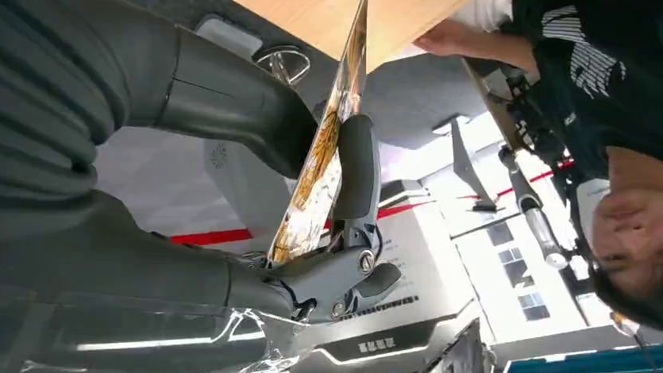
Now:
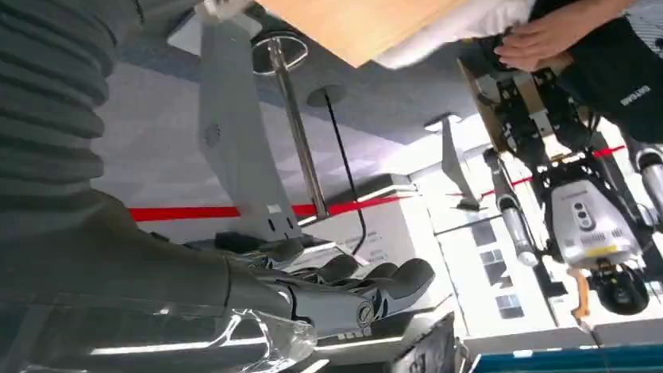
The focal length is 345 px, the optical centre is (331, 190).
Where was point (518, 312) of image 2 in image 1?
[542, 311]
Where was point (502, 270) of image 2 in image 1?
[522, 269]
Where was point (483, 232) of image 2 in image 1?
[498, 231]
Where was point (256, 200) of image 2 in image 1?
[268, 220]
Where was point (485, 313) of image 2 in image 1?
[509, 315]
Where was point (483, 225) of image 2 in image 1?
[499, 225]
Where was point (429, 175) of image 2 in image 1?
[440, 178]
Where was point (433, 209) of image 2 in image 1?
[447, 212]
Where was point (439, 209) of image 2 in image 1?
[454, 212]
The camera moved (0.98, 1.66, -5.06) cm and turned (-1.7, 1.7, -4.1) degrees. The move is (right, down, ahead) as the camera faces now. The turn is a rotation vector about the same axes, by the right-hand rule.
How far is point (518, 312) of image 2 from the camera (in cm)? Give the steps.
Same point in image 1: (542, 311)
Lens distortion: small
Without the rotation = (542, 311) rotated by (1.7, -1.7, 4.1) degrees = (518, 312)
Shift in x = 518 − 518 = 0 px, too small to triangulate
Estimated depth ≈ 535.1 cm
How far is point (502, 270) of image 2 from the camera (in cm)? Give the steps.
Same point in image 1: (522, 269)
Lens distortion: small
Without the rotation = (522, 269) rotated by (1.7, -1.7, 4.1) degrees = (502, 270)
Shift in x = 502 − 502 = 0 px, too small to triangulate
Estimated depth ≈ 551.2 cm
